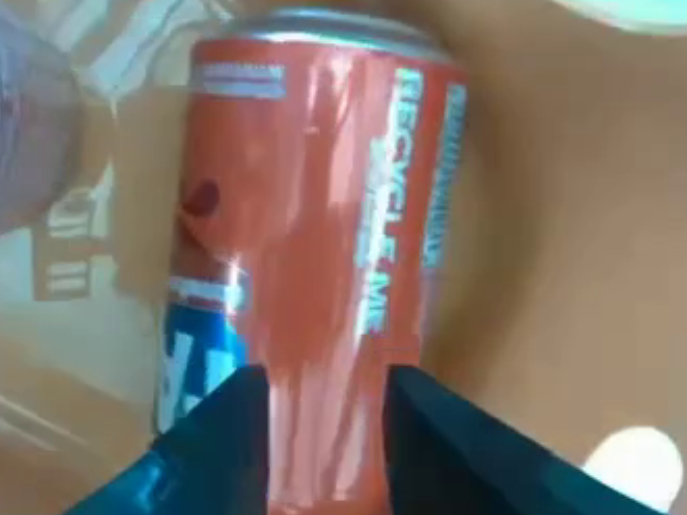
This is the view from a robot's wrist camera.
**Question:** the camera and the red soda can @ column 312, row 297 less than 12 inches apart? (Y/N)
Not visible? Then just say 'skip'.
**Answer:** Y

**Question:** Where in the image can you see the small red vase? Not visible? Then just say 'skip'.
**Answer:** skip

